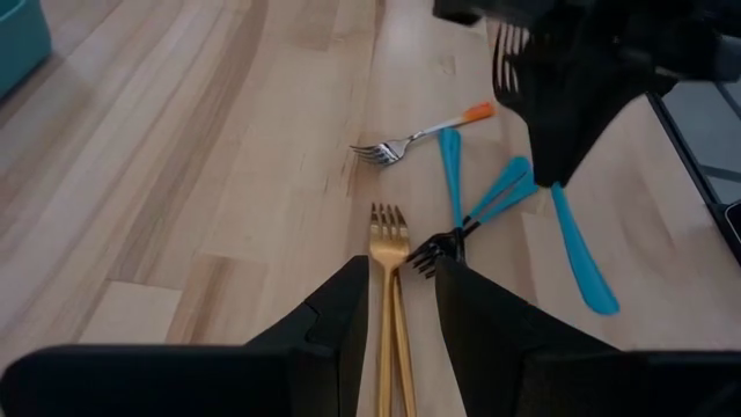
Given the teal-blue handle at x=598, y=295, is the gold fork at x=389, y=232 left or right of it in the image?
Left.
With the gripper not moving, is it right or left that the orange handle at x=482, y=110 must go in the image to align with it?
Left.
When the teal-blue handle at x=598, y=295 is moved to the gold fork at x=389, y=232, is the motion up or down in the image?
Up.
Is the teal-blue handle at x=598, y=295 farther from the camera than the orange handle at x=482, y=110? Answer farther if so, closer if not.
Closer.
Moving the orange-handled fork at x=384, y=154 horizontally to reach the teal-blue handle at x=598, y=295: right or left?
Right.
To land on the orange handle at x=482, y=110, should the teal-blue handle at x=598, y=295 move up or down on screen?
Up.
